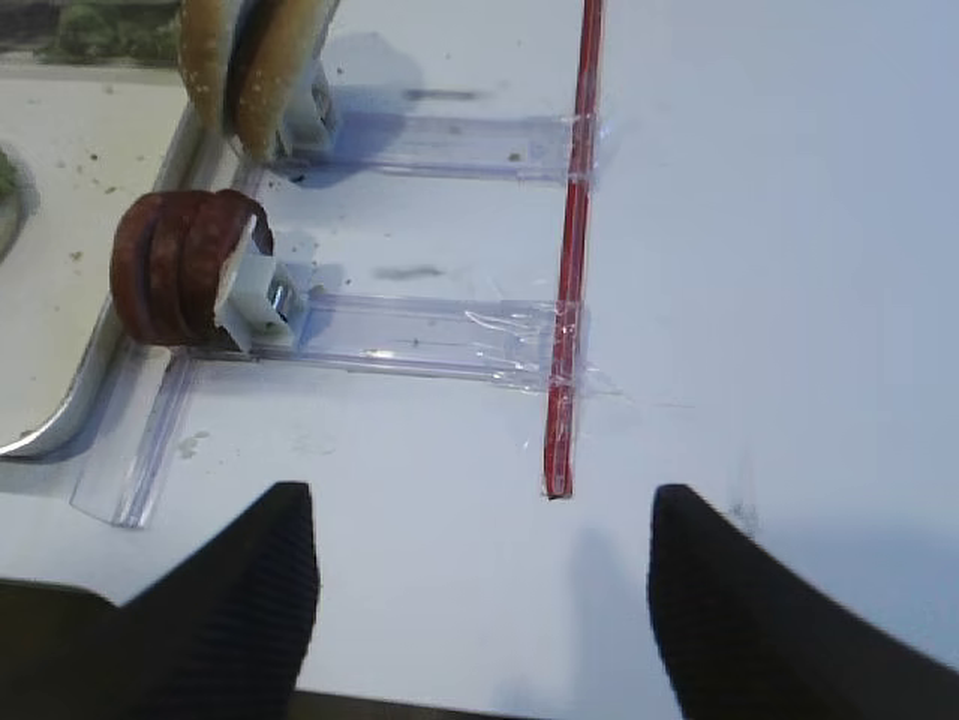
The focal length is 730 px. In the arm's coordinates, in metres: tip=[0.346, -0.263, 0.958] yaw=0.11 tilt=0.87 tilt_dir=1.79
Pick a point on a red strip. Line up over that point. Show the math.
Red strip: at (561, 416)
Where the gripper would land: (533, 641)
Offset right in the picture ≈ 0.014 m
Offset up in the picture ≈ 0.085 m
Picture right, in the arm's axes = (cos(yaw), sin(yaw)) = (cos(0.11), sin(0.11)) = (0.994, 0.110)
Picture up, in the arm's axes = (-sin(yaw), cos(yaw)) = (-0.110, 0.994)
Move = offset right · picture right + offset up · picture up = 0.014 · (0.994, 0.110) + 0.085 · (-0.110, 0.994) = (0.005, 0.086) m
Target = tip + move = (0.346, -0.263) + (0.005, 0.086) = (0.351, -0.177) m
Distance to move = √(0.005² + 0.086²) = 0.086 m
Lined up before moving (within 0.02 m)? 0.086 ≥ 0.02, so no
